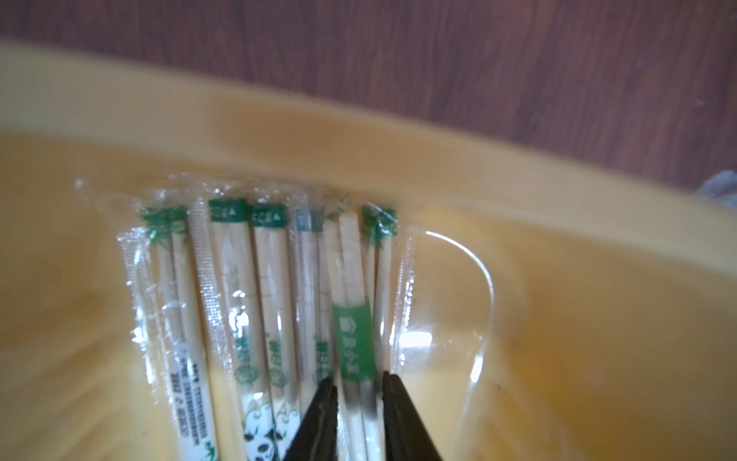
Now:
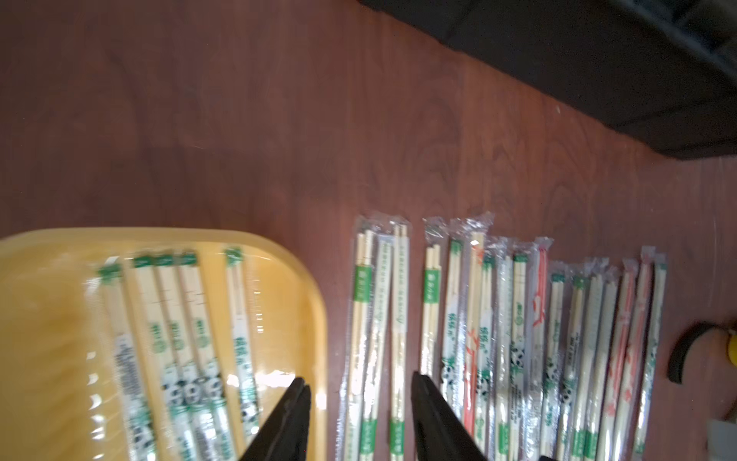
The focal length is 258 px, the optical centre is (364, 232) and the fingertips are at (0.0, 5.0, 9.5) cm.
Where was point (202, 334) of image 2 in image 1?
[321, 365]
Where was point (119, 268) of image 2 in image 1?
[184, 215]
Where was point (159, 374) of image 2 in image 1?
[241, 416]
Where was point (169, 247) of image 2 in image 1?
[284, 189]
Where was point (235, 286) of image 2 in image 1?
[377, 287]
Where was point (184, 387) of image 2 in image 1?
[277, 442]
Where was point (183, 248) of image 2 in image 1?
[306, 196]
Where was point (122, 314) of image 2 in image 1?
[186, 306]
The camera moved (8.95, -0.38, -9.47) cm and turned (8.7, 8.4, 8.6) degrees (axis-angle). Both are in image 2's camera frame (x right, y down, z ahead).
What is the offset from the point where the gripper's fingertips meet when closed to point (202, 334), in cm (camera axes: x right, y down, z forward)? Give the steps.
Same point in image 1: (321, 365)
Lens distortion: small
Without the rotation = (321, 365) rotated by (-8.7, -8.4, -8.6) degrees = (301, 434)
Parallax in y = 434 − 334 = 100 px
Pixels from centre = 434 − 232 = 202 px
Depth = (focal length × move down − pixels from centre × move ahead) ÷ parallax = (258 × (-0.38) − 202 × (-9.47)) ÷ 100 = (-98.04 − (-1912.94)) ÷ 100 = 1814.9 ÷ 100 = 18.1 cm
Right of the camera ≈ -11.4 cm
Down from the camera ≈ 6.7 cm
Offset = (right, down, depth) − fingertips = (-11.4, 6.7, 18.1) − (0.0, 5.0, 9.5) = (-11.4, 1.7, 8.6) cm
Between the fingers? no
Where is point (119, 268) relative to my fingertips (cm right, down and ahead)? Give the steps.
Same point in image 1: (184, 215)
Lens distortion: small, but non-square pixels can throw off triangulation
Estimated depth ≈ 16.5 cm
Right of the camera ≈ -15.7 cm
Down from the camera ≈ 2.1 cm
Offset = (right, down, depth) − fingertips = (-15.7, 2.1, 16.5) − (0.0, 5.0, 9.5) = (-15.7, -2.9, 7.0) cm
Between the fingers? no
